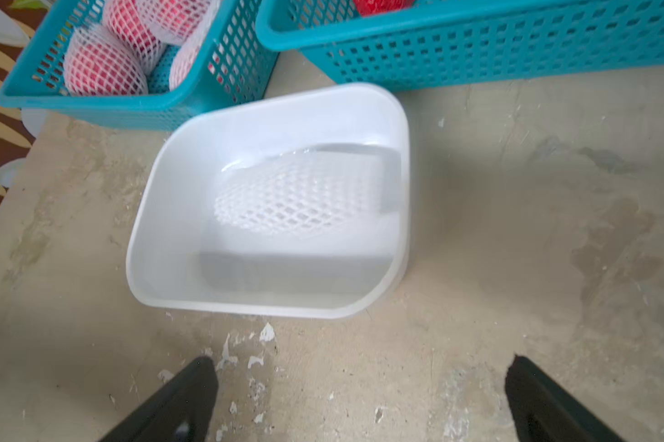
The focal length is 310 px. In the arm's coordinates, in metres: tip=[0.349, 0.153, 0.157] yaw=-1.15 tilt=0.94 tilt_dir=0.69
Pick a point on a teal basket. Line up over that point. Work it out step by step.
Teal basket: pixel (535, 1)
Where the gripper would land: (428, 362)
Offset right in the image ≈ 0.087 m
Offset up in the image ≈ 0.165 m
Image right, in the arm's axes = (cos(yaw), sin(yaw)) = (cos(-1.15), sin(-1.15)) = (0.408, -0.913)
Image up, in the arm's axes = (-sin(yaw), cos(yaw)) = (0.913, 0.408)
Move = offset right × image right + offset up × image up = 0.087 × (0.408, -0.913) + 0.165 × (0.913, 0.408) = (0.186, -0.012) m
New position = tip + move = (0.349, 0.153) + (0.186, -0.012) = (0.535, 0.141) m
Length of the move = √(0.186² + (-0.012)²) = 0.186 m
Already lined up (within 0.02 m)? 0.186 ≥ 0.02, so no
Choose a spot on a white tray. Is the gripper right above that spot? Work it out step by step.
White tray: pixel (201, 264)
Where the gripper would land: (428, 362)
Offset right in the image ≈ -0.219 m
Offset up in the image ≈ 0.079 m
Image right, in the arm's axes = (cos(yaw), sin(yaw)) = (cos(-1.15), sin(-1.15)) = (0.408, -0.913)
Image up, in the arm's axes = (-sin(yaw), cos(yaw)) = (0.913, 0.408)
Move = offset right × image right + offset up × image up = -0.219 × (0.408, -0.913) + 0.079 × (0.913, 0.408) = (-0.017, 0.232) m
New position = tip + move = (0.349, 0.153) + (-0.017, 0.232) = (0.332, 0.385) m
Length of the move = √((-0.017)² + 0.232²) = 0.233 m
Lined up (within 0.02 m)? 0.233 ≥ 0.02, so no
